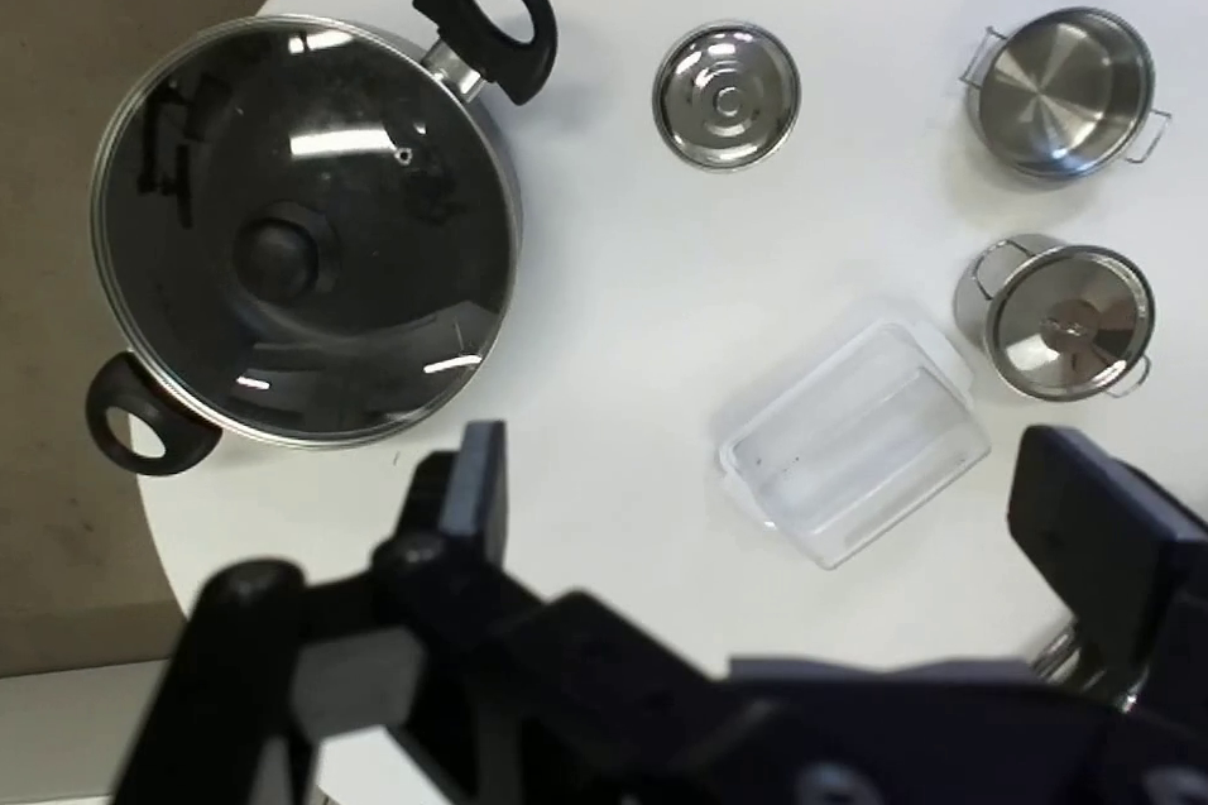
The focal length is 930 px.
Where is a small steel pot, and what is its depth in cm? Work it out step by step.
Position in the image: (1062, 91)
Edge pixels: (1039, 18), (1085, 174)
Apparent size = sqrt((1085 - 1039)^2 + (174 - 18)^2) = 163 px
Real size: about 9.9 cm
Distance from the camera = focal length * real size / apparent size = 930 * 9.9 / 163 = 56.5 cm
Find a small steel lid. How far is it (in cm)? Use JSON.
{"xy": [728, 99], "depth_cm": 58.3}
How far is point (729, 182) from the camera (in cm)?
60.9
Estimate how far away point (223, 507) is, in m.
0.72
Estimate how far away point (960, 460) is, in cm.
64.6
